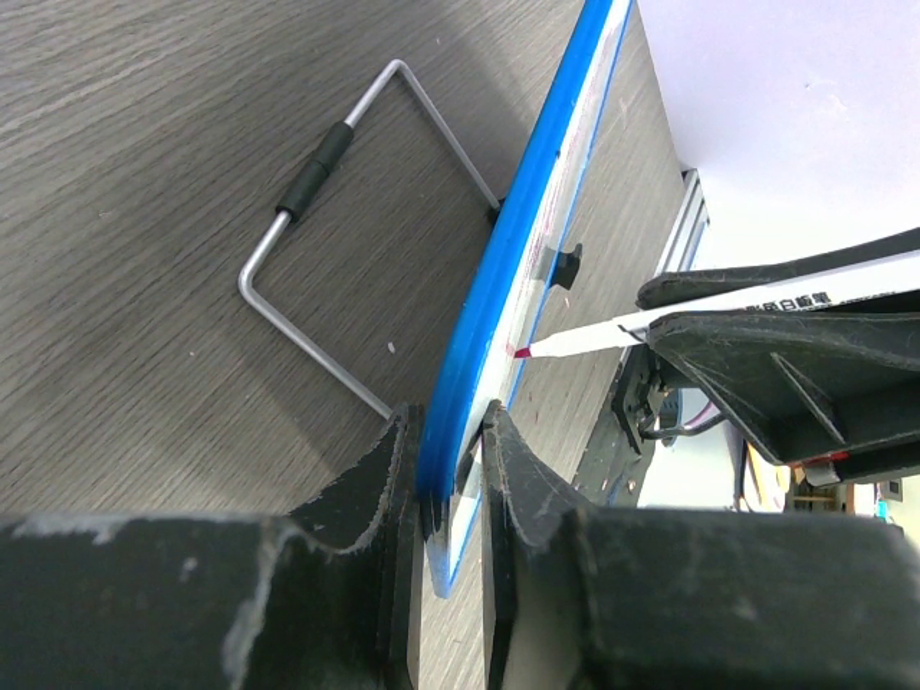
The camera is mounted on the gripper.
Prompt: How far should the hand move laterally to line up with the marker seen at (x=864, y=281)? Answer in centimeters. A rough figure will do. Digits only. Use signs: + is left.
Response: -12

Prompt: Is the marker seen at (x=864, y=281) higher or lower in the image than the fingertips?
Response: higher

